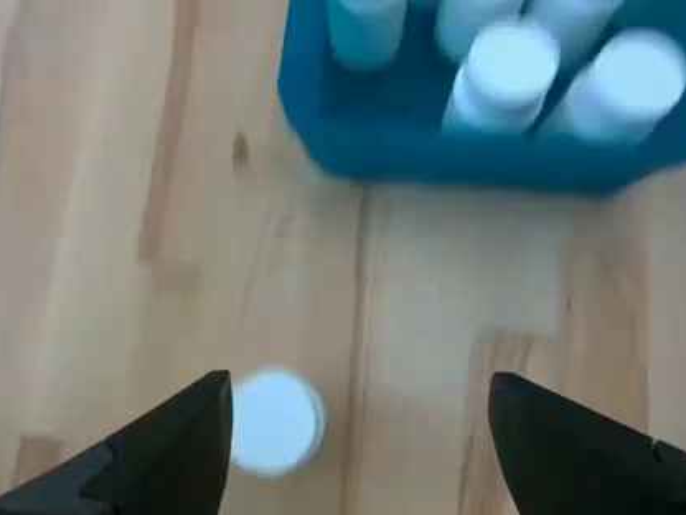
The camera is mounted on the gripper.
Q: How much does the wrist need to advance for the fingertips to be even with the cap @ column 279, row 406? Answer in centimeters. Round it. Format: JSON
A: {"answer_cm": 8}
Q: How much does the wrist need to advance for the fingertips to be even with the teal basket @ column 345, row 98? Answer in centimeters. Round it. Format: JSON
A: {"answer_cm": 22}
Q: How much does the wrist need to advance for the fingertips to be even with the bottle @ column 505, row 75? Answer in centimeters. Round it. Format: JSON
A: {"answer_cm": 13}
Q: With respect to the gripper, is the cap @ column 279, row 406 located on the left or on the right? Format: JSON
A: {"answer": "left"}
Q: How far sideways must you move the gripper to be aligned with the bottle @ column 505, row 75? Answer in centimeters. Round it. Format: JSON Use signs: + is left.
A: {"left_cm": -7}
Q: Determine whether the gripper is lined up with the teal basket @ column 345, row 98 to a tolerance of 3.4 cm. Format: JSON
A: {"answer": false}
